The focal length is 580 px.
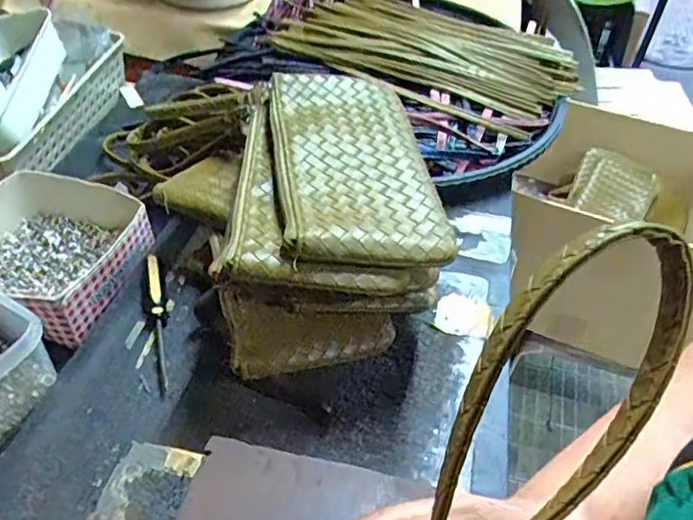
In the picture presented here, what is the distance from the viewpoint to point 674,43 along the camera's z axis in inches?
87.38

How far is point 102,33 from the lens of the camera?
71.5cm

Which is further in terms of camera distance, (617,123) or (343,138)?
(617,123)

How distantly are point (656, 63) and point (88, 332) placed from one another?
247.1cm

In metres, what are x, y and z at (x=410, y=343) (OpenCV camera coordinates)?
(0.051, 0.066, 0.457)

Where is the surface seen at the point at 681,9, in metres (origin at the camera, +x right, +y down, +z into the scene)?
(1.256, -0.939, 2.175)

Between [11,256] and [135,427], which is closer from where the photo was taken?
[135,427]

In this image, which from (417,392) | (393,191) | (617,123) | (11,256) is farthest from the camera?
(617,123)

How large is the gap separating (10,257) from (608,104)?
57.30 inches

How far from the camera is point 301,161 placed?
39.8 cm

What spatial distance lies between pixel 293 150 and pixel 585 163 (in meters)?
0.73

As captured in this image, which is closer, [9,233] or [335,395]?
[335,395]

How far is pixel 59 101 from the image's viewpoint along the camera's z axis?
0.64 metres

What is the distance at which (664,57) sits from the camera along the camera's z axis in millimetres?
2216

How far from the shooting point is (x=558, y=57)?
0.75 metres

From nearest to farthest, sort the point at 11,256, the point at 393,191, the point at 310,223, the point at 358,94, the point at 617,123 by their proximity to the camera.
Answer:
1. the point at 310,223
2. the point at 393,191
3. the point at 358,94
4. the point at 11,256
5. the point at 617,123

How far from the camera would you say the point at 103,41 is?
2.337 feet

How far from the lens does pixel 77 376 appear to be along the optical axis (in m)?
0.43

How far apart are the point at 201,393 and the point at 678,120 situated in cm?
196.6

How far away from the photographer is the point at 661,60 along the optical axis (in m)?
2.23

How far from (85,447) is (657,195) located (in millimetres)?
909

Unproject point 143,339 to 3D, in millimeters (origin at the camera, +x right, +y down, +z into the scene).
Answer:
(-158, 62, 449)

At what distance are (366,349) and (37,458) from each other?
0.750ft
